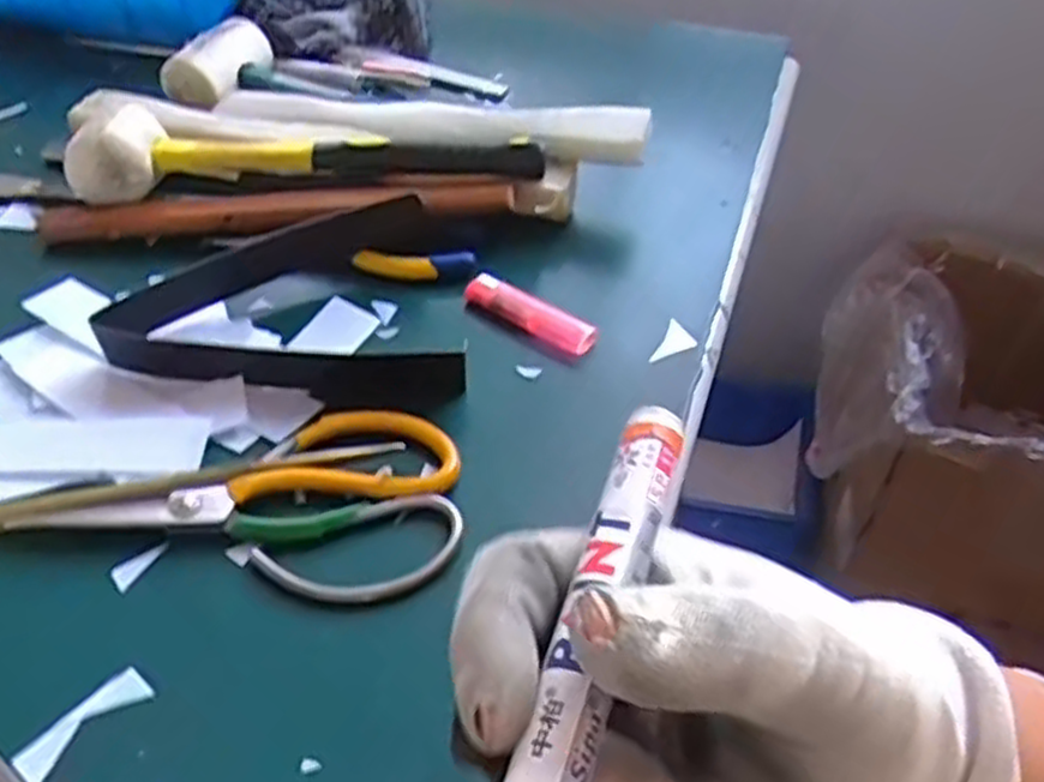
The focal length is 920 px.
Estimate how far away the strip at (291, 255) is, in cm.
48.9
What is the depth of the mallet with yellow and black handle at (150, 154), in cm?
56.4
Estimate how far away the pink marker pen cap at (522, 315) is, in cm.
50.1
